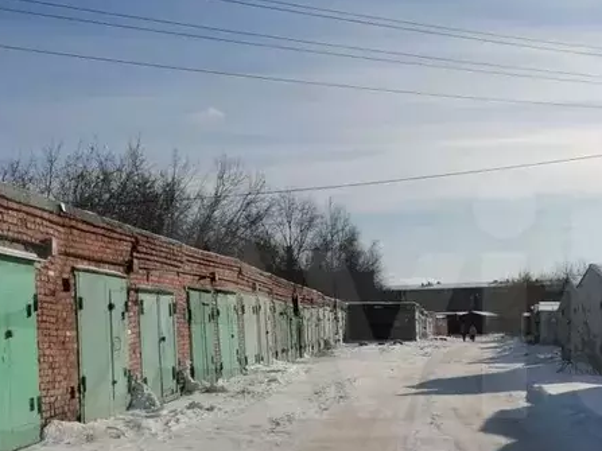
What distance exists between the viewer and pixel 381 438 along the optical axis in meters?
13.5

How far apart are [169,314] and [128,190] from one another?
23399 millimetres

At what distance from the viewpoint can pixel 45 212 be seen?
44.4ft

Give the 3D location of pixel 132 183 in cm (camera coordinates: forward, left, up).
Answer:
(4289, 721, 174)

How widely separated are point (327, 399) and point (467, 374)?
374 inches

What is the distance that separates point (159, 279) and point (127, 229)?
2.43 m

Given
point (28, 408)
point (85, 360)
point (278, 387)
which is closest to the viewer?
point (28, 408)

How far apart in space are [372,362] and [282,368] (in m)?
6.42

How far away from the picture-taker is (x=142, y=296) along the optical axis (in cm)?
1816

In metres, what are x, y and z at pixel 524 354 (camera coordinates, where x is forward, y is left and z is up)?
(42.53, -9.68, -5.61)

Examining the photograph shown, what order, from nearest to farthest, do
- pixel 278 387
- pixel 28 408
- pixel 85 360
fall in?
1. pixel 28 408
2. pixel 85 360
3. pixel 278 387

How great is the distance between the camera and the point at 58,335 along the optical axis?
1367cm

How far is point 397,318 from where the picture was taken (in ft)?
233

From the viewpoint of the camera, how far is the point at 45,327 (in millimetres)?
13237

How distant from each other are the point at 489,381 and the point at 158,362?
405 inches

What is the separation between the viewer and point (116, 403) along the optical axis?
1600 cm

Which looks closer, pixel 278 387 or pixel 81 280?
pixel 81 280

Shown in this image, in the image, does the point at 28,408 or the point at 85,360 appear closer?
the point at 28,408

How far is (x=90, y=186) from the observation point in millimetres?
42263

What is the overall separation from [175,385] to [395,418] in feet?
18.2

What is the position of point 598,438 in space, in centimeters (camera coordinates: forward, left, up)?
(1278, -391, -279)

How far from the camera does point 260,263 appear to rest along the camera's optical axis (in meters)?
62.2

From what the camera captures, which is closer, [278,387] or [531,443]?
[531,443]
